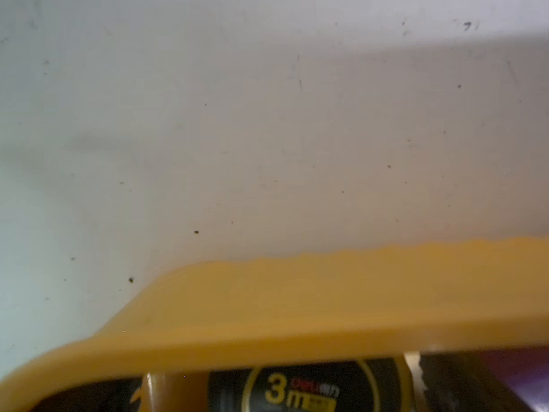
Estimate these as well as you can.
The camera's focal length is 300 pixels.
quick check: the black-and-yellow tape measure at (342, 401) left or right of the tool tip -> Right
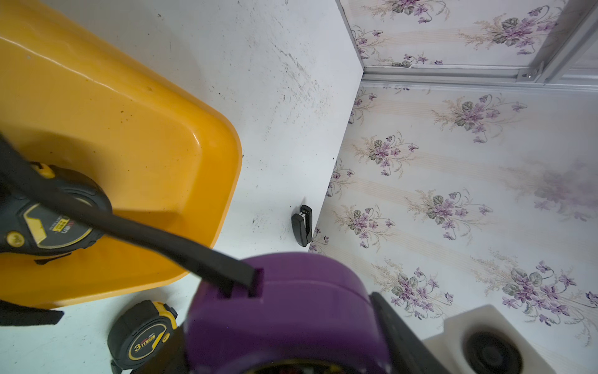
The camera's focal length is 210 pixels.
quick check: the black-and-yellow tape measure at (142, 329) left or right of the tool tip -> Left
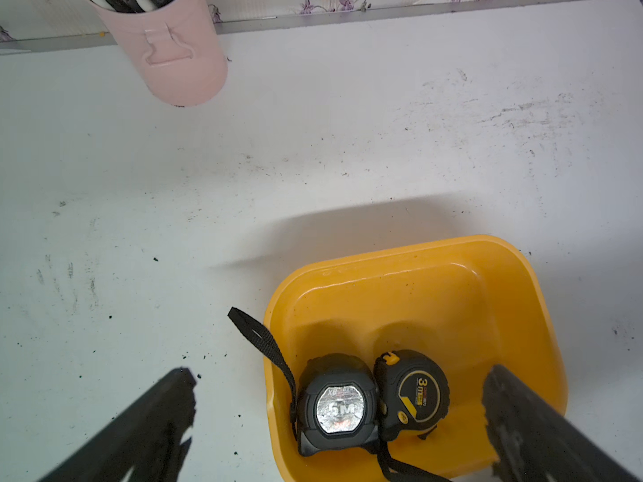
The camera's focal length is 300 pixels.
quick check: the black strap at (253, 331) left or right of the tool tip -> Left
